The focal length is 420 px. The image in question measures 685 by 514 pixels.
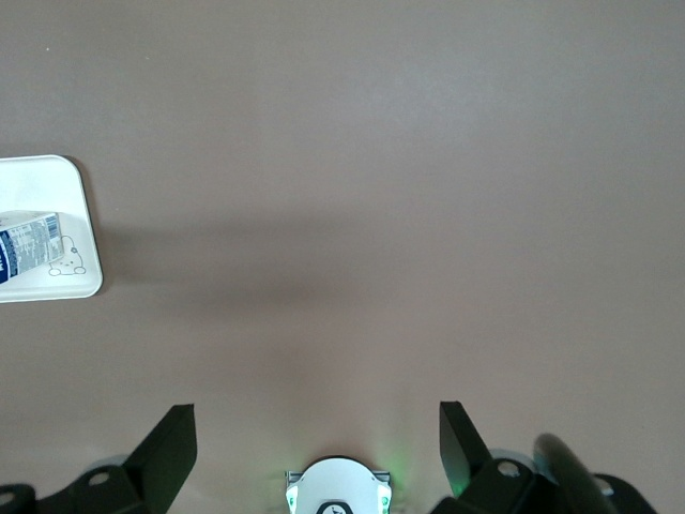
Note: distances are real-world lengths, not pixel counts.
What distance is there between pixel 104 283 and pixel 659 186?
0.854 meters

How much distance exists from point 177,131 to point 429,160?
14.35 inches

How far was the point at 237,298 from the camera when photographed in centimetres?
65.5

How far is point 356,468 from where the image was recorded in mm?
719

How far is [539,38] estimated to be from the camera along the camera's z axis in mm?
550

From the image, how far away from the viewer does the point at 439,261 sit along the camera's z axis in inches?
24.95

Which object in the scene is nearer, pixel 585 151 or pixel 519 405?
pixel 585 151

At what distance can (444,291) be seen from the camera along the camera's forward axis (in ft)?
2.120

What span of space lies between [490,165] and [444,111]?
0.102 metres

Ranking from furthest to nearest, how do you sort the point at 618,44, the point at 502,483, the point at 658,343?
1. the point at 658,343
2. the point at 618,44
3. the point at 502,483

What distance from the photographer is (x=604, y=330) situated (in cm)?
65.8

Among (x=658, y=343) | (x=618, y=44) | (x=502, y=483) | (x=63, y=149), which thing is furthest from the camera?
(x=658, y=343)

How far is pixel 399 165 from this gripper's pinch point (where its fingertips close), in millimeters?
484

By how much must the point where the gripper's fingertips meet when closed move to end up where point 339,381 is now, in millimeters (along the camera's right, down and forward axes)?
(2, 146, 527)

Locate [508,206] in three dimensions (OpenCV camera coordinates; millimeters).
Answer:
(242, -78, 610)

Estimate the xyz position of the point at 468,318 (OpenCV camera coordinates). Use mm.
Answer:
(195, 95, 657)

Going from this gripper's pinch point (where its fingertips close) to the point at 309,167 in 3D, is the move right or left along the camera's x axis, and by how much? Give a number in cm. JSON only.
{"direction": "left", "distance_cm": 4.0}

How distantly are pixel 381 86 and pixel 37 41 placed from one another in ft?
1.559

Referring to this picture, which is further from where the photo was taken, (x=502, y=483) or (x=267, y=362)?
(x=267, y=362)

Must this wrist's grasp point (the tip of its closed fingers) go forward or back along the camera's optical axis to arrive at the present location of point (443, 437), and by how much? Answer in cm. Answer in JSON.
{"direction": "back", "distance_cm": 2.3}

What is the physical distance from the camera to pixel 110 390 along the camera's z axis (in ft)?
2.307

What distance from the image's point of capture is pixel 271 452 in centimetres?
73.0

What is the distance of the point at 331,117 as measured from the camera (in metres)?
0.582

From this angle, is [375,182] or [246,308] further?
[246,308]

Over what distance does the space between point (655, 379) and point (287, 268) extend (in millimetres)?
632

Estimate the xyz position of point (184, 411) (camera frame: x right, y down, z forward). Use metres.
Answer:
(-0.055, 0.052, 0.141)

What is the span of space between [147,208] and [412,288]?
1.383 ft
